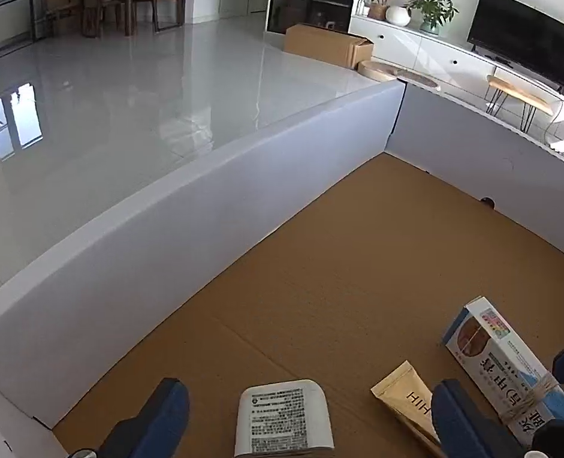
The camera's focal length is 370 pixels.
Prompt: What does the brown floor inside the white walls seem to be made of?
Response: Cardboard

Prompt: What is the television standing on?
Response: A long white cabinet

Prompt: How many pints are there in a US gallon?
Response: There are eight pints in a US gallon.

Prompt: At what distance from the camera does the spot seen at (x=283, y=457) appear? Roughly is fine.
Response: The range from the camera to the spot seen at (x=283, y=457) is 6 inches.

Prompt: How much more distant than the TV cabinet seen at (x=466, y=56) is the spot at pixel (x=321, y=4)? Roughly is fine.
Response: From the camera, the spot at pixel (x=321, y=4) is more distant than the TV cabinet seen at (x=466, y=56) by 19 inches.

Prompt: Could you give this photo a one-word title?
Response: Packages

Prompt: Say whether the large white-walled box seen at (x=172, y=229) is located less than 6 inches from the camera that shot this. Answer yes or no.
Response: no

